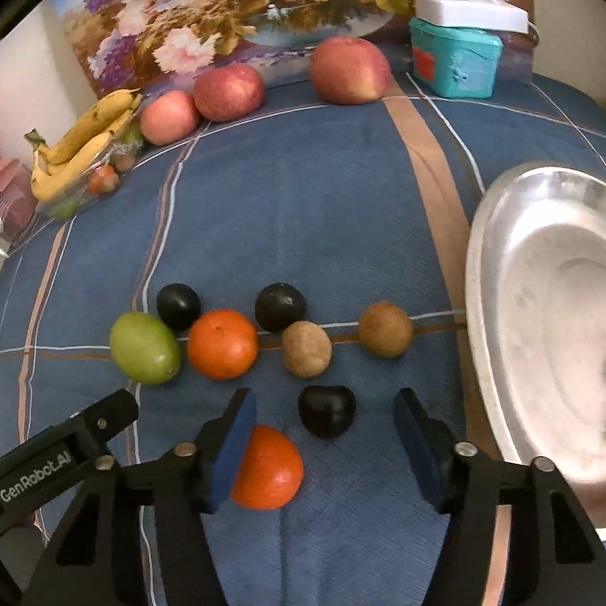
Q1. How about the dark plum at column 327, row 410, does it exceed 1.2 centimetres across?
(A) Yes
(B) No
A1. A

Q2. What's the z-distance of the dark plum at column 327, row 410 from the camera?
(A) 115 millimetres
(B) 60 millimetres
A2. A

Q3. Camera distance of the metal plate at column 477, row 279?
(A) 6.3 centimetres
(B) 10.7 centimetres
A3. B

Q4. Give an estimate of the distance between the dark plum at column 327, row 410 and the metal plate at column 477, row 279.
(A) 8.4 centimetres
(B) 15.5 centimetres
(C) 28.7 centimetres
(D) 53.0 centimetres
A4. A

